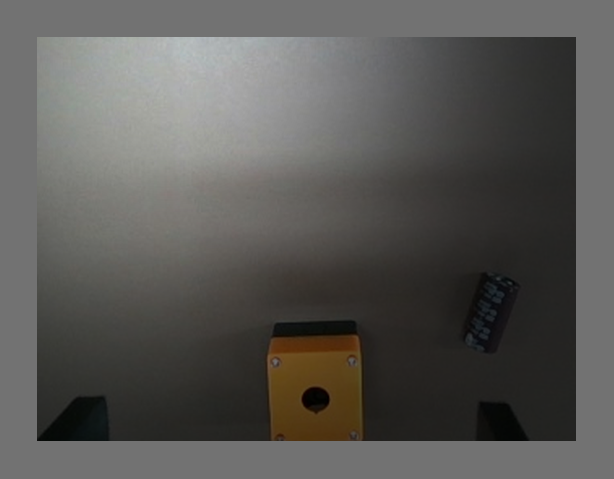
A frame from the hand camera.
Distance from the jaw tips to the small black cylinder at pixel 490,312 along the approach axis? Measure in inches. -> 13.4
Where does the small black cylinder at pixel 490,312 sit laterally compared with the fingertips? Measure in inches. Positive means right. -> 5.4
